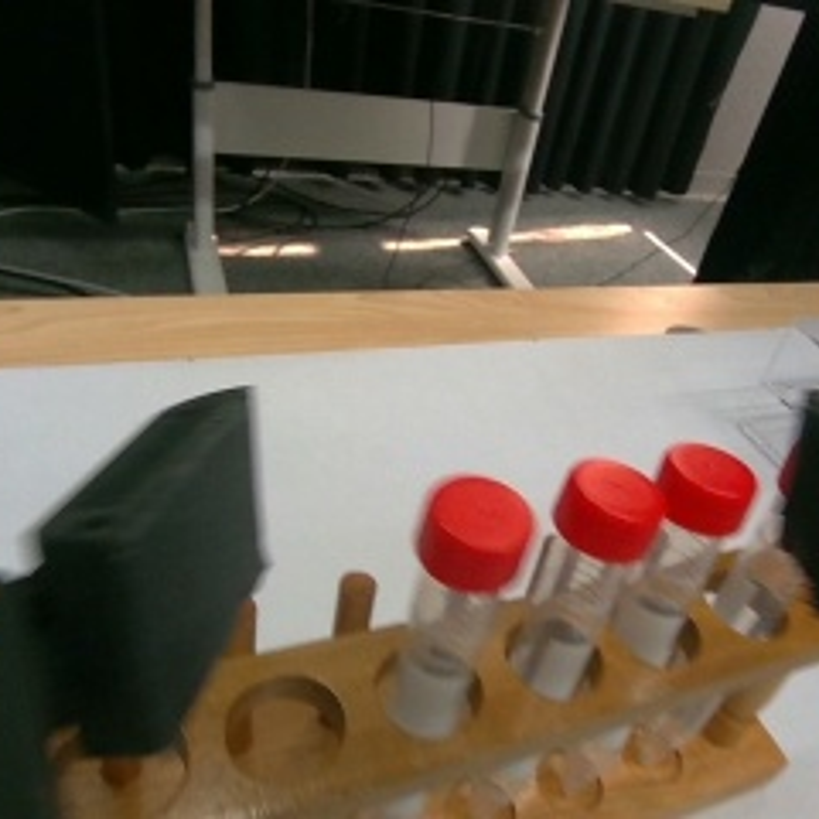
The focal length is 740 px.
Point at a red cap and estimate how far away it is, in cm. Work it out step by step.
Pixel: (612, 503)
Edges: (564, 492), (655, 531)
Size in pixels = sqrt((655 - 564)^2 + (531 - 492)^2) = 99 px
Real size: about 1.9 cm
Distance = focal length * real size / size in pixels = 740 * 1.9 / 99 = 14.2 cm
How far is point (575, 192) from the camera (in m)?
2.54
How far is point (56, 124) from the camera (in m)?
1.47
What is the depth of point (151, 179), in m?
2.01
